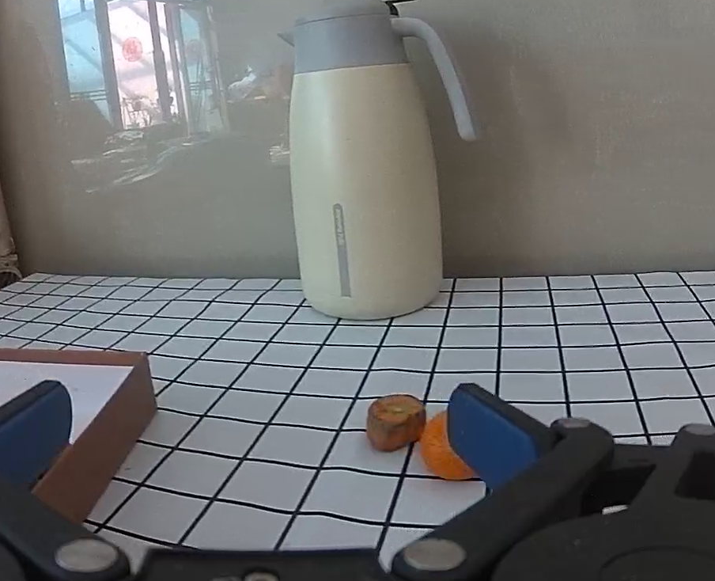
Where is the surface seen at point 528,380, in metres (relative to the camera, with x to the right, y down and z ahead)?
(0.120, 0.063, 0.396)

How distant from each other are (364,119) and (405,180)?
0.061 m

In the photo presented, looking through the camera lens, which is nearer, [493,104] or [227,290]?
[493,104]

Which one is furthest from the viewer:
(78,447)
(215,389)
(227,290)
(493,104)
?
(227,290)

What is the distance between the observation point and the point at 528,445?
10.0 centimetres

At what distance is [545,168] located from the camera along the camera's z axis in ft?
1.877

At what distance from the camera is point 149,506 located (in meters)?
0.292

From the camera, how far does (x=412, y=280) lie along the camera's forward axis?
1.688ft

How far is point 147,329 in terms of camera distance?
0.531 meters

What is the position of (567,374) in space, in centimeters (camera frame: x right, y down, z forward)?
(14.9, 5.9, 39.5)

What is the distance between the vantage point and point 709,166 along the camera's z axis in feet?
1.724

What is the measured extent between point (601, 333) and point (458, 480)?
8.36 inches

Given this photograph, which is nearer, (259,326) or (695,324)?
(695,324)

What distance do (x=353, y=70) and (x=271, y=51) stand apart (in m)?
0.186

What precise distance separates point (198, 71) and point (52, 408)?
0.600m

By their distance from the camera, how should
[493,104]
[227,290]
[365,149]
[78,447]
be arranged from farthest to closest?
[227,290] → [493,104] → [365,149] → [78,447]

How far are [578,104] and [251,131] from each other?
35.6cm

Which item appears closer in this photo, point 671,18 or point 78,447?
point 78,447

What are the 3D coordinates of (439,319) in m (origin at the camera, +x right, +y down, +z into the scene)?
(0.071, 0.025, 0.508)

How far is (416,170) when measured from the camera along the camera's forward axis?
49.4 centimetres

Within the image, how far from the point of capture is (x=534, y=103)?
21.83 inches

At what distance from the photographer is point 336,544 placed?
0.265m

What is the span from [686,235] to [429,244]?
11.38 inches
